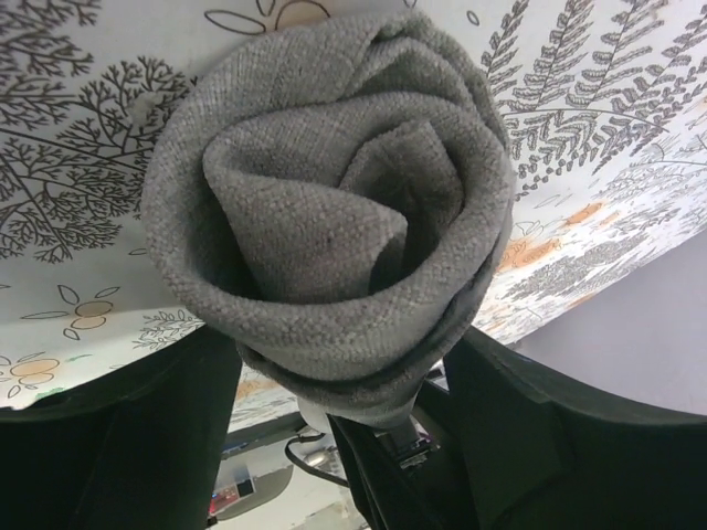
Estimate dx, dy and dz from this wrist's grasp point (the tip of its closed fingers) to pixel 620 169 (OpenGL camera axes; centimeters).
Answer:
(12.9, 6.4, -5.0)

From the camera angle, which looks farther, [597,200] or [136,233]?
[597,200]

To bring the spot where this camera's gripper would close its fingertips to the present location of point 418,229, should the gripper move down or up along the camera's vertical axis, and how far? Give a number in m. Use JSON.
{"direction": "up", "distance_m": 0.026}

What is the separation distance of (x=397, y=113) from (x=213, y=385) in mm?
79

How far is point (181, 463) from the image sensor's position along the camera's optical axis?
0.296ft

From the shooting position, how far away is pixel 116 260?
4.25 inches

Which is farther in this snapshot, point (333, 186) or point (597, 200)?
point (597, 200)

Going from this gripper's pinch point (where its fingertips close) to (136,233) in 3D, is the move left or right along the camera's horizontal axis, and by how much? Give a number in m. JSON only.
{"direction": "left", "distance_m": 0.048}

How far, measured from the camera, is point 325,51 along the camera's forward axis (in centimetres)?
7.1

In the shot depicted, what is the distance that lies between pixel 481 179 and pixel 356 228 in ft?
0.079

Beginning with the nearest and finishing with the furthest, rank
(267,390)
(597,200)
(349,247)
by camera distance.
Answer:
1. (349,247)
2. (597,200)
3. (267,390)

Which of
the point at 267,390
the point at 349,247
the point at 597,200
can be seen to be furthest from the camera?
the point at 267,390

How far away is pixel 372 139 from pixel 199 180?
31 mm

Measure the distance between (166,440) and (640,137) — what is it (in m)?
0.202

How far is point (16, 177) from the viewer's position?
7.7cm

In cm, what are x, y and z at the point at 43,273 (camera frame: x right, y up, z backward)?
(-7.1, -0.1, -10.1)

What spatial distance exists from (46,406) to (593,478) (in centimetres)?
8.2

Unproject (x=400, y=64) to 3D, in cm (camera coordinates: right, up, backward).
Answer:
(1.0, 3.6, -7.6)

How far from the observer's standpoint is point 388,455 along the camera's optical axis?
0.502ft

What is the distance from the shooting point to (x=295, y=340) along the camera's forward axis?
0.069m

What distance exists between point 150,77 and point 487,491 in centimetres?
10.6

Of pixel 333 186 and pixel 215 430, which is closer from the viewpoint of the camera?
pixel 333 186

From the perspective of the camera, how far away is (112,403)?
0.070 m

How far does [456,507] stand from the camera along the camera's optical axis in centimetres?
16.9

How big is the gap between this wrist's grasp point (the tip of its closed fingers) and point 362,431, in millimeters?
42

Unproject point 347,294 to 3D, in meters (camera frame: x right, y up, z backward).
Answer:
(0.000, -0.004, -0.076)

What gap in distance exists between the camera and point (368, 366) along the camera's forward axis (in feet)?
0.265
